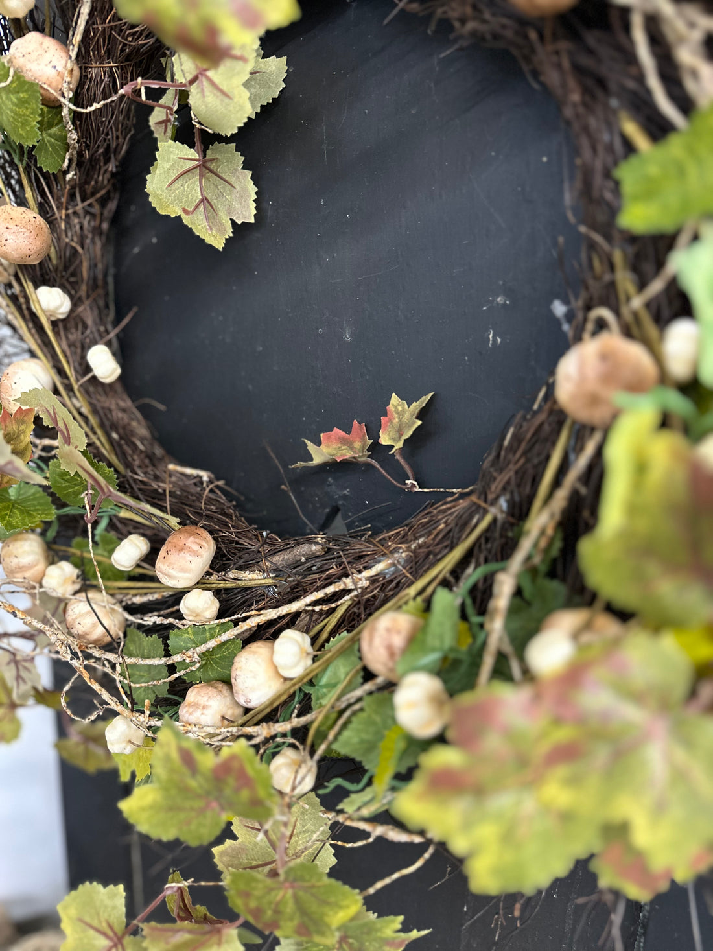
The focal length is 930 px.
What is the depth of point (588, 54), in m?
0.420
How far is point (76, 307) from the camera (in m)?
0.622
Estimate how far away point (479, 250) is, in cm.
51.0
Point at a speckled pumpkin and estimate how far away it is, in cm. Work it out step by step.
Location: (43, 64)
Edge pixels: (19, 38), (70, 93)
Apparent size = √((70 - 19)² + (93 - 38)²) = 75 px
Physical size ≈ 4.3 cm
Distance from the camera = focal length · physical size / apparent size = 930 · 4.3 / 75 = 53.3 cm
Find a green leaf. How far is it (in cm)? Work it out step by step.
Location: (199, 789)
Edge pixels: (119, 804), (269, 778)
Apparent size = √((269 - 119)² + (804 - 778)²) = 152 px
Physical size ≈ 7.2 cm
Distance from the camera = focal length · physical size / apparent size = 930 · 7.2 / 152 = 44.1 cm
